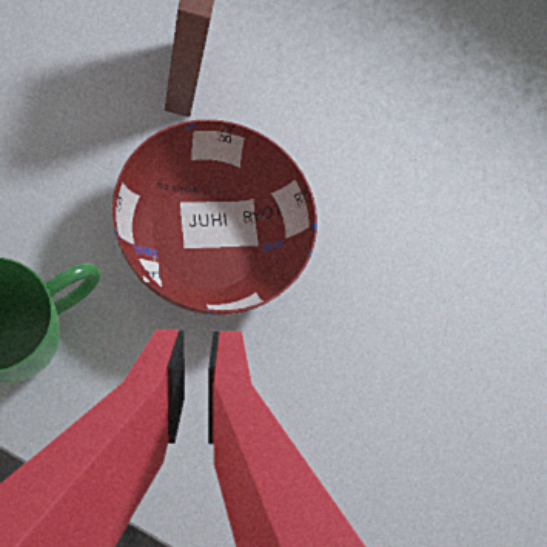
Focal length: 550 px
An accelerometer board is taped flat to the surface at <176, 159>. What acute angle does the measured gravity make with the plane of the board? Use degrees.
about 37 degrees

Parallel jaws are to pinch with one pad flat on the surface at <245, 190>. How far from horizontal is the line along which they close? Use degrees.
about 52 degrees

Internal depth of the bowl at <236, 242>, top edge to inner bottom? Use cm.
about 5.1 cm

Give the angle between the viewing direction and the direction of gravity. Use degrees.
about 24 degrees

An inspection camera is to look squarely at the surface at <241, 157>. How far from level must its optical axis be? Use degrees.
about 32 degrees

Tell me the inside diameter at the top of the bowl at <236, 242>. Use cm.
about 15.2 cm

